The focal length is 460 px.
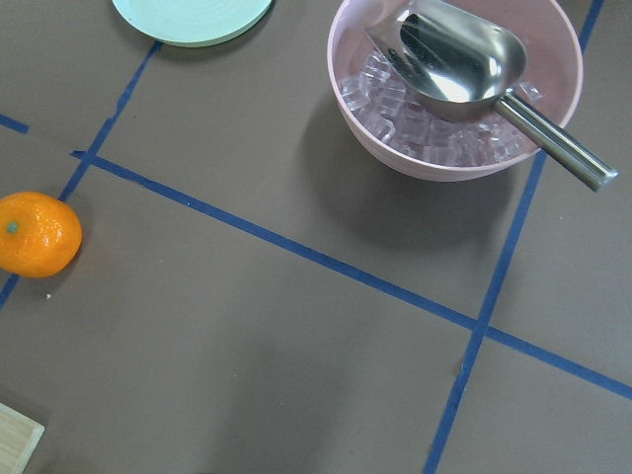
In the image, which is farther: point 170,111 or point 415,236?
point 170,111

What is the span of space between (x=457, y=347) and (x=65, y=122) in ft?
1.42

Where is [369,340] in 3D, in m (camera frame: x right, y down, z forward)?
(0.046, 0.091, 0.399)

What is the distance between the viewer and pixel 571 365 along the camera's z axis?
390 mm

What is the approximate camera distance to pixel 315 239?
422mm

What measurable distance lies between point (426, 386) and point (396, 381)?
0.03 meters

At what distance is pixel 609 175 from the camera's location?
299 millimetres

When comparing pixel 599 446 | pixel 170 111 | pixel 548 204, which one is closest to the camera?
pixel 599 446

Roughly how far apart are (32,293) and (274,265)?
221 mm

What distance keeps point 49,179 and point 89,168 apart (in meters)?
0.04

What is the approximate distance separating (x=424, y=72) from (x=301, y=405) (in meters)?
0.29

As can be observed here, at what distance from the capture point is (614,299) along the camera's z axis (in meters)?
0.40

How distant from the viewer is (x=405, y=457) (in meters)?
0.38

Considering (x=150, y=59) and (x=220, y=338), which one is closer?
(x=220, y=338)

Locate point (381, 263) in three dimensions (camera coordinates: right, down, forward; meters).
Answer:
(0.059, 0.025, 0.415)

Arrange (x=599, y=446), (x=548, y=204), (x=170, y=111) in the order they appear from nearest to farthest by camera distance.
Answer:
(x=599, y=446) < (x=548, y=204) < (x=170, y=111)

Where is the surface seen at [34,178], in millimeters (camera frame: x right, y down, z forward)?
(-275, -56, 442)

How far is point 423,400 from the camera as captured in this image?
0.39 metres

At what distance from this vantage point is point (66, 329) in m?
0.41

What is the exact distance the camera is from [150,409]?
38.9 cm

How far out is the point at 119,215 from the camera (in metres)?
0.43

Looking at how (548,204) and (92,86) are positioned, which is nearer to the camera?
(548,204)

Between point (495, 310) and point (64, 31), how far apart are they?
1.695ft
